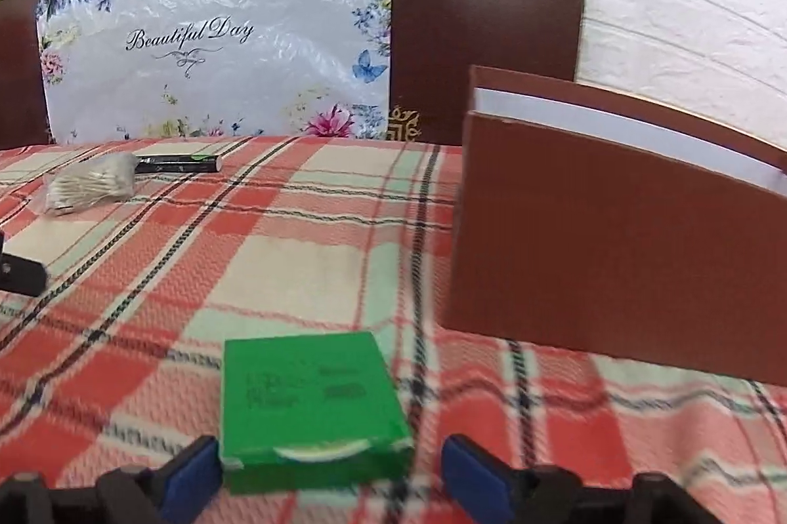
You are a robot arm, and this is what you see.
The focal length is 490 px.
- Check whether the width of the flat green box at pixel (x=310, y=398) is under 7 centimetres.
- Yes.
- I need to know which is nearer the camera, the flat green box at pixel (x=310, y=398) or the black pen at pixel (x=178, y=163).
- The flat green box.
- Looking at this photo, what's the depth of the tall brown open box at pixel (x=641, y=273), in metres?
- 0.172 metres.
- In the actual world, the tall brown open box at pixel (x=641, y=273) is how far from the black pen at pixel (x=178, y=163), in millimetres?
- 351 millimetres.
